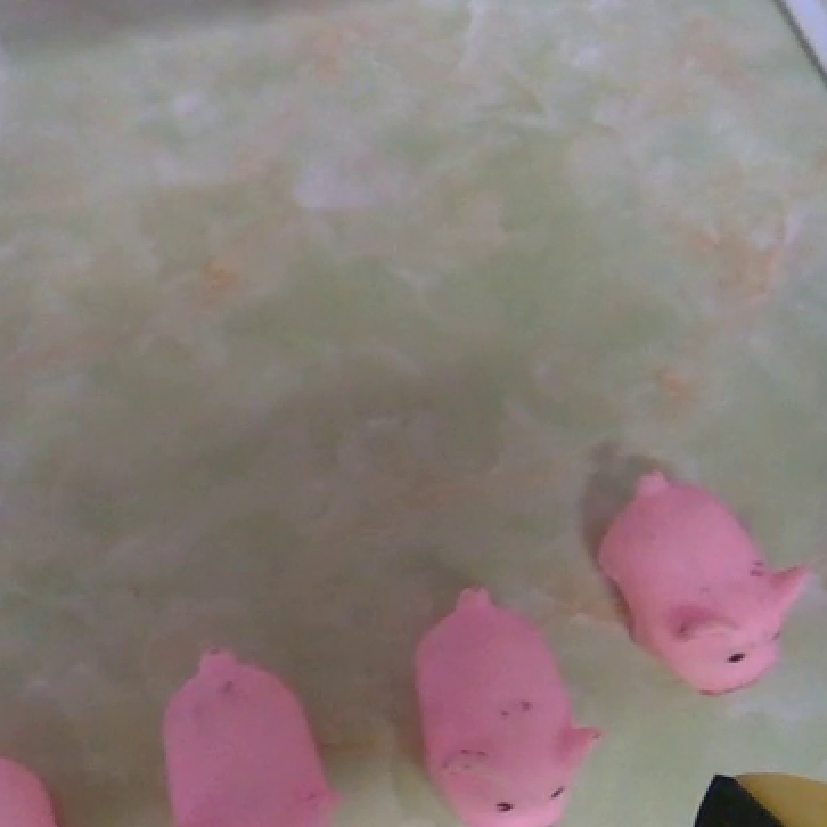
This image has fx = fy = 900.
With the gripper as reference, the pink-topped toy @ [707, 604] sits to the right.
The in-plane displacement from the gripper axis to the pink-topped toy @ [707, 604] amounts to 8.2 centimetres to the right and 4.2 centimetres down.
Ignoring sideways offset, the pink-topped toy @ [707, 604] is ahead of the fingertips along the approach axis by 8.4 centimetres.
